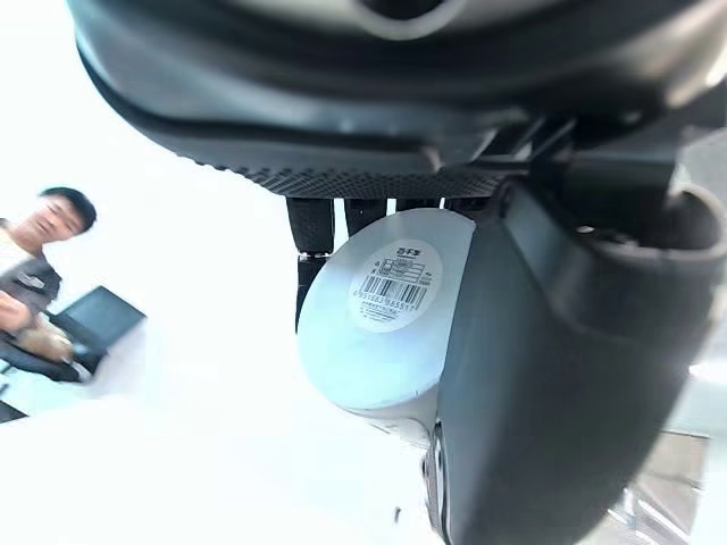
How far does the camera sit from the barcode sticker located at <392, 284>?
10.5 centimeters
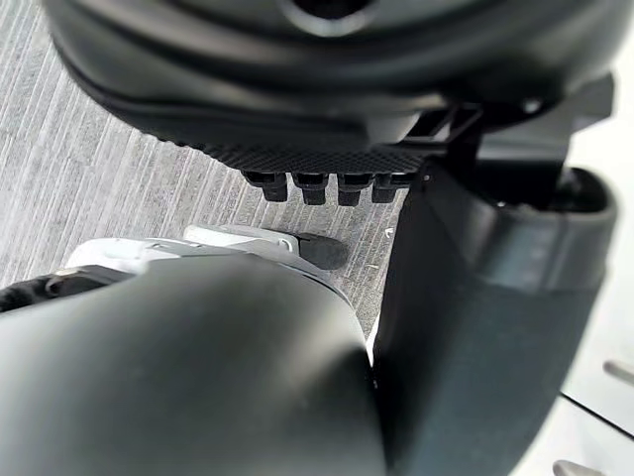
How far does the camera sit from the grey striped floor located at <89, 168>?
58.9 centimeters
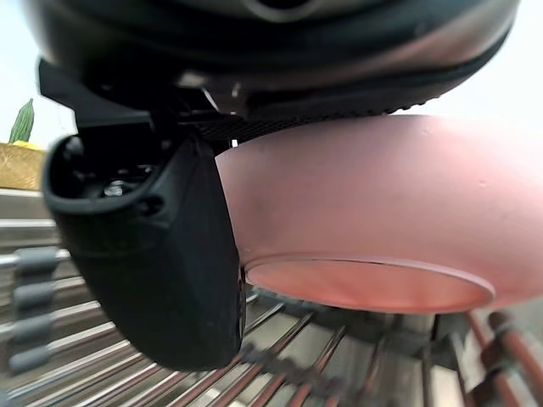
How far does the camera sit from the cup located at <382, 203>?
7.0 centimeters
